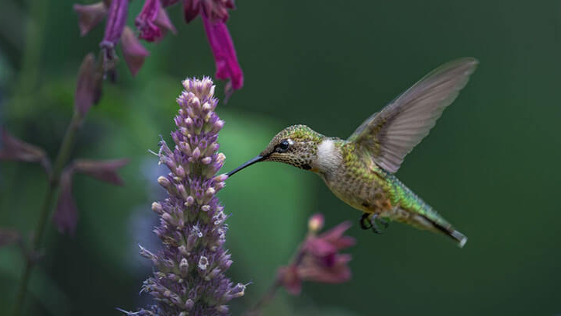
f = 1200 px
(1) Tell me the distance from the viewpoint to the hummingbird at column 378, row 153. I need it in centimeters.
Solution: Approximately 41.8 centimeters.
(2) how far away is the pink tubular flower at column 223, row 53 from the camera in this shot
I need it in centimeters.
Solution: Approximately 36.8 centimeters.
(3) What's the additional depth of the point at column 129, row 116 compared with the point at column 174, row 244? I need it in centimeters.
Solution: Approximately 14.0 centimeters.
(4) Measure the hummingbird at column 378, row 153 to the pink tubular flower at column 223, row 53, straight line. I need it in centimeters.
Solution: Approximately 7.9 centimeters.
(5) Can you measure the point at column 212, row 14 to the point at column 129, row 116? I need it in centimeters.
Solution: Approximately 9.7 centimeters.
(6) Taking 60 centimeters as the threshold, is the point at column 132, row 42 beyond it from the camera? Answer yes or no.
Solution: No.
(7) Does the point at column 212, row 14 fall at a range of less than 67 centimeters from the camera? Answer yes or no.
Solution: Yes.
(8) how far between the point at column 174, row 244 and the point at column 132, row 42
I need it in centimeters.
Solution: Approximately 8.8 centimeters.
